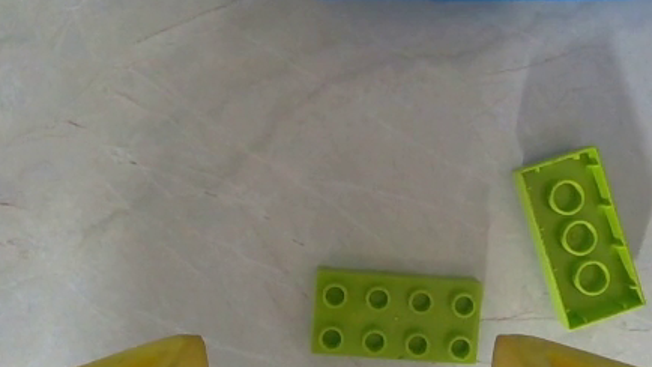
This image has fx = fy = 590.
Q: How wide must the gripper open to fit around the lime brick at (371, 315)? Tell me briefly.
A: The lime brick at (371, 315): about 3.1 centimetres.
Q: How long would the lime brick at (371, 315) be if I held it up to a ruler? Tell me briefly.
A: around 6.1 centimetres
